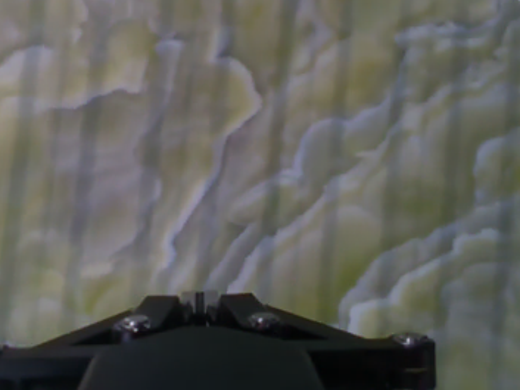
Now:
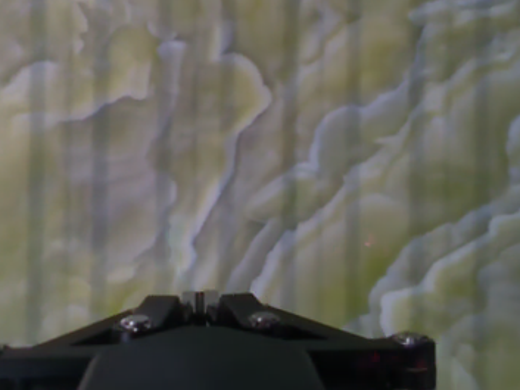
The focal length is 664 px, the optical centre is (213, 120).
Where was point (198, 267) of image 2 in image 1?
[176, 266]
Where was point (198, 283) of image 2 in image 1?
[175, 283]
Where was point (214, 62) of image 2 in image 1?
[209, 64]
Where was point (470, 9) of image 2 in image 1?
[449, 38]
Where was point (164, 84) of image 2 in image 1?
[158, 81]
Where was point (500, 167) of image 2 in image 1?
[467, 188]
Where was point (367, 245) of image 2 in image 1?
[342, 254]
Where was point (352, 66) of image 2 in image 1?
[340, 82]
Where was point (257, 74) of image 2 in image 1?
[249, 79]
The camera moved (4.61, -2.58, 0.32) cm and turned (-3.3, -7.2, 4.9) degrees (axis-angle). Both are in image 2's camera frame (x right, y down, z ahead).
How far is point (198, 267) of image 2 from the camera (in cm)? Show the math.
Same point in image 1: (176, 266)
Lens distortion: small
Without the rotation = (176, 266) rotated by (3.3, 7.2, -4.9) degrees = (270, 226)
Shift in x = 270 - 198 = 72 px
Pixels from centre = 270 - 213 = 57 px
Depth = (focal length × move right - pixels from centre × move ahead) / shift = (664 × 4.61 - 57 × 0.32) / 72 = (3061.04 - 18.24) / 72 = 3042.8 / 72 = 42.3 cm
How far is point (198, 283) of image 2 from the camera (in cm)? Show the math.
Same point in image 1: (175, 283)
Lens distortion: small
Without the rotation = (175, 283) rotated by (3.3, 7.2, -4.9) degrees = (271, 242)
Shift in x = 271 - 198 = 73 px
Pixels from centre = 271 - 213 = 58 px
Depth = (focal length × move right - pixels from centre × move ahead) / shift = (664 × 4.61 - 58 × 0.32) / 73 = (3061.04 - 18.56) / 73 = 3042.48 / 73 = 41.7 cm
